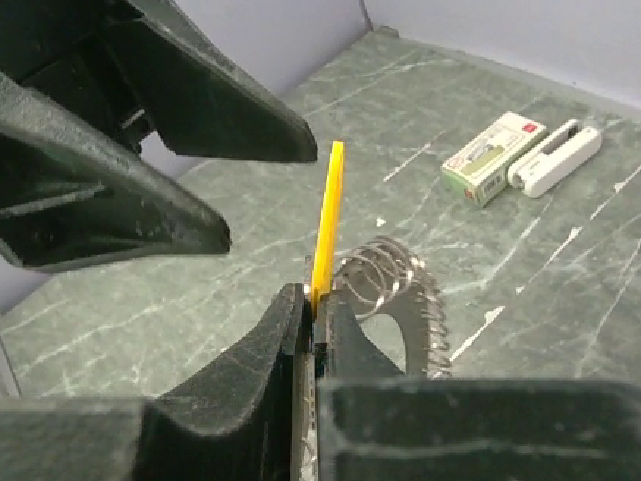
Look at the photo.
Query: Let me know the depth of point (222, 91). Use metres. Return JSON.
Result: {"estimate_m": 0.185}
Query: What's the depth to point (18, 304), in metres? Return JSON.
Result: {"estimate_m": 0.800}
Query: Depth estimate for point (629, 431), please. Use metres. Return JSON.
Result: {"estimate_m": 0.033}
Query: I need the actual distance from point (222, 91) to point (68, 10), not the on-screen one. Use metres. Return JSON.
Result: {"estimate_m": 0.063}
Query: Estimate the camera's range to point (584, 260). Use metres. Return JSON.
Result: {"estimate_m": 0.538}
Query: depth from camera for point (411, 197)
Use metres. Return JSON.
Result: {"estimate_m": 0.667}
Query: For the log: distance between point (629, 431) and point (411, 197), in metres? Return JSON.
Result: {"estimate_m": 0.644}
